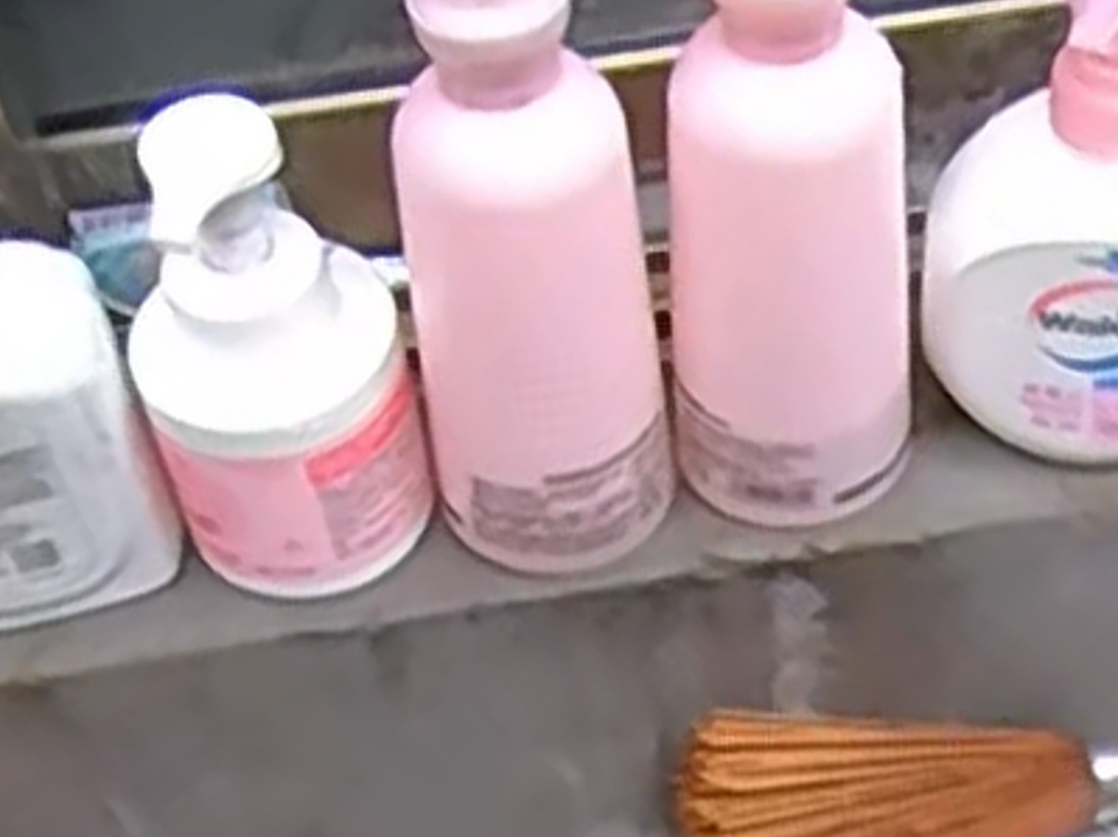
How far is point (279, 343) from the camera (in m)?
0.526
